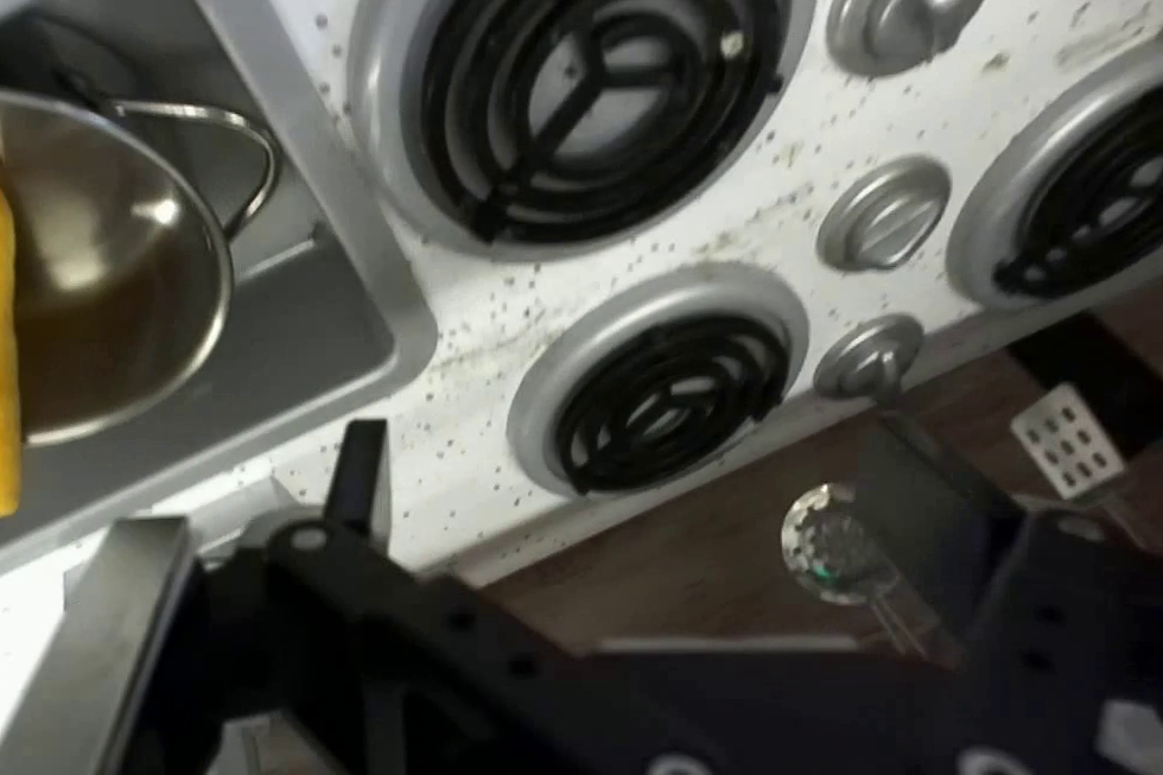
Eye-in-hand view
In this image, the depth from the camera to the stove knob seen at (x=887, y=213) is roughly 31.6 cm.
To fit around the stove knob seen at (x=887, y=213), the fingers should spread 5.1 cm.
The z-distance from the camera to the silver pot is 26.9 cm.
